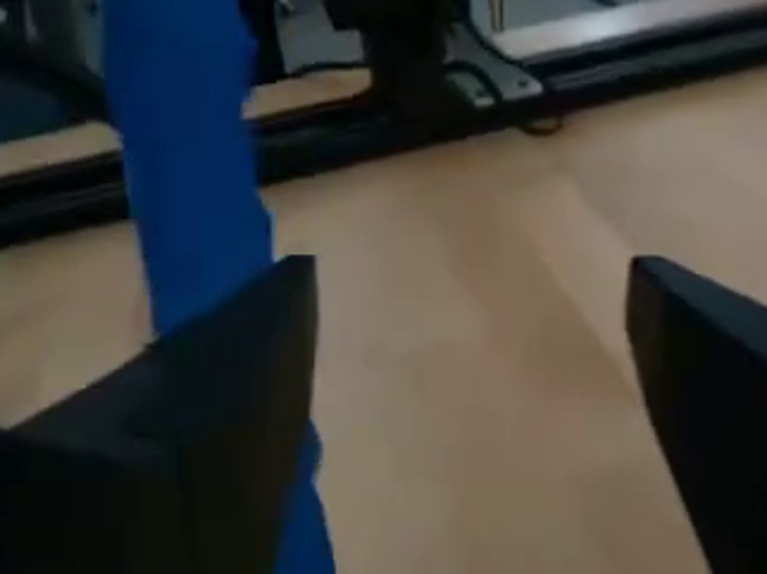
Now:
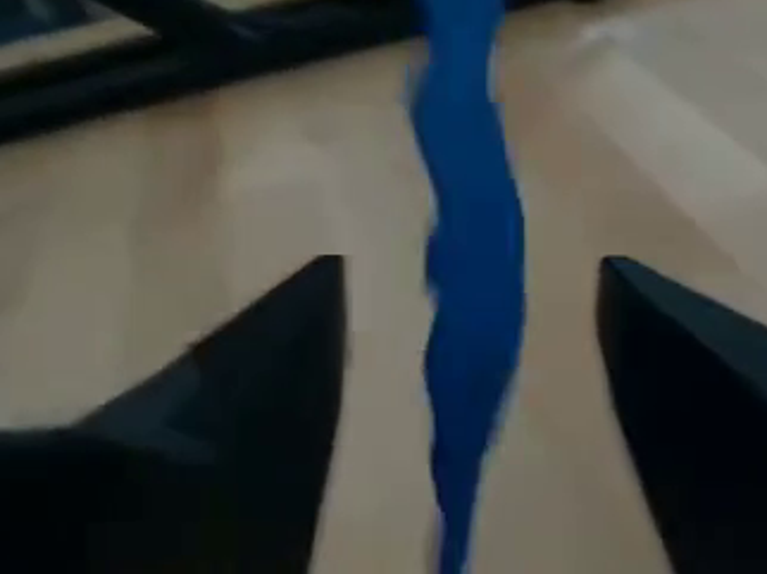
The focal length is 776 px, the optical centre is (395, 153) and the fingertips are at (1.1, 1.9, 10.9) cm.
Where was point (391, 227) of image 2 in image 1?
[362, 334]
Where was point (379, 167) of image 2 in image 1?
[348, 286]
